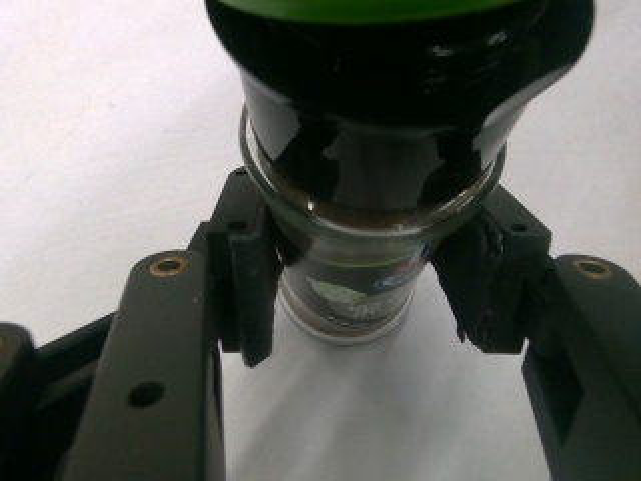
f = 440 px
The distance from the camera to the surface at <545, 277> is 6cm.
The estimated depth of the surface at <237, 147> from the camera is 16cm.
The distance from the camera to the surface at <573, 227> is 15cm.
From the viewpoint of this photo, the surface at <13, 209> is 15cm away.
